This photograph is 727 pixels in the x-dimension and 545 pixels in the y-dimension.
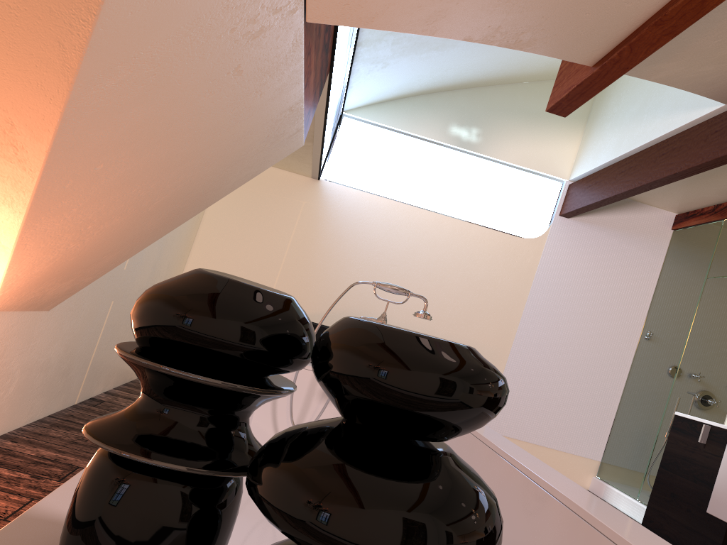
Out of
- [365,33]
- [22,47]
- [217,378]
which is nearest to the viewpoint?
[217,378]

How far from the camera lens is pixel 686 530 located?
6.88ft

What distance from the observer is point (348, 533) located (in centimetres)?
31

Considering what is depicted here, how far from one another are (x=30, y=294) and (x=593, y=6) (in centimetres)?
216

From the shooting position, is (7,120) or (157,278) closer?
(7,120)

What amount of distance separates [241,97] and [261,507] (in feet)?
5.49

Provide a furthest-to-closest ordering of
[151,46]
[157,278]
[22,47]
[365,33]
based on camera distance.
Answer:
[157,278] > [365,33] > [151,46] > [22,47]

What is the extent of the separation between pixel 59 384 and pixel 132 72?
229 cm

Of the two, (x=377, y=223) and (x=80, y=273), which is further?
(x=377, y=223)

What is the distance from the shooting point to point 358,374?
0.33 m

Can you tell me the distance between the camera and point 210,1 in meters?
1.26

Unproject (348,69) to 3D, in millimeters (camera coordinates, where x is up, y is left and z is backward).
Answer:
(1577, 101, -4355)

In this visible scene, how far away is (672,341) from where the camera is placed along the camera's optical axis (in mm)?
4979

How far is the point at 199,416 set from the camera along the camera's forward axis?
0.39 metres

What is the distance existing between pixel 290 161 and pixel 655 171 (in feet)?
8.47

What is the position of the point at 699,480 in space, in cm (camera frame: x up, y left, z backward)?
(-61, -113, -211)

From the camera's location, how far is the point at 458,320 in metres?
5.33

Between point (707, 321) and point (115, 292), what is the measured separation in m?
4.08

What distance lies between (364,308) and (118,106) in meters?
3.92

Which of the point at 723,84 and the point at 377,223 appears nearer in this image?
the point at 723,84

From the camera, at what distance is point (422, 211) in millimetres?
5329

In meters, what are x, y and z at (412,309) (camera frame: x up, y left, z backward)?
(-0.10, -0.41, -5.29)

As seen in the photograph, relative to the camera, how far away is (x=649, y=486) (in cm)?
469
